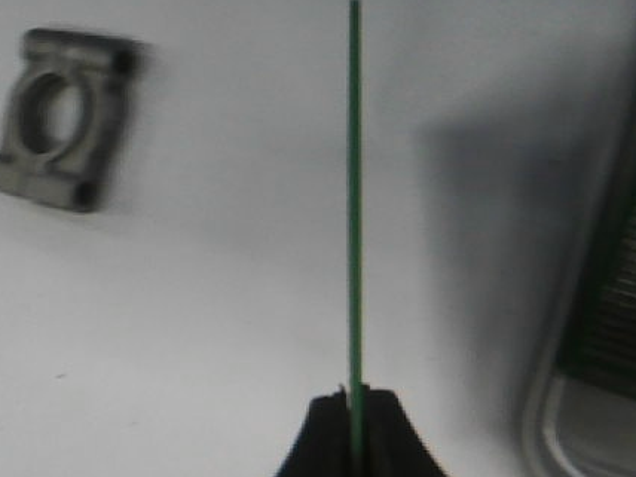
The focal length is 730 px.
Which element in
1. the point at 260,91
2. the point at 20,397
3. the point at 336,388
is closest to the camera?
the point at 336,388

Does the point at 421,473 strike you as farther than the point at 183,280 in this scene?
No

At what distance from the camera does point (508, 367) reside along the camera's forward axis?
175mm

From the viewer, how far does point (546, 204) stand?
17.6 centimetres

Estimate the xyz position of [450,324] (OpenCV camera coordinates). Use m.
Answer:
(0.033, 0.022, 0.183)

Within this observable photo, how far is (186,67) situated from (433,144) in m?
0.083

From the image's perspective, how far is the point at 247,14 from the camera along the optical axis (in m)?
0.219

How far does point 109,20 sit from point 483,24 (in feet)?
0.402

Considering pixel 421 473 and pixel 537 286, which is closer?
pixel 421 473

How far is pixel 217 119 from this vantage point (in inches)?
8.63

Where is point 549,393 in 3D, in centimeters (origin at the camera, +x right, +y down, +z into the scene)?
(5.4, 3.6, 16.9)

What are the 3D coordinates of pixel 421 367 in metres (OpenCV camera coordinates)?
(0.026, 0.033, 0.185)

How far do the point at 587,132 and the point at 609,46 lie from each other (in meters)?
0.021

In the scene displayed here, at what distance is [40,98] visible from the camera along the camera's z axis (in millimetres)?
241

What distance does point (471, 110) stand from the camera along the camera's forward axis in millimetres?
187

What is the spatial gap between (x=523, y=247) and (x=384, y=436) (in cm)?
9.5

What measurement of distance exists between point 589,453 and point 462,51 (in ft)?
0.340

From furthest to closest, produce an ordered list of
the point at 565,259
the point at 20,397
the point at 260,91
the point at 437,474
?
the point at 20,397 → the point at 260,91 → the point at 565,259 → the point at 437,474

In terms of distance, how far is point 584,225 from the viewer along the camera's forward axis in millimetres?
169

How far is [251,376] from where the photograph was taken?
0.204 meters

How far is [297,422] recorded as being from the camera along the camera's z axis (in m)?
0.197

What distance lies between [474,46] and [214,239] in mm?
90

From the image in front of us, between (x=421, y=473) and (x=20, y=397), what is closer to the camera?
(x=421, y=473)
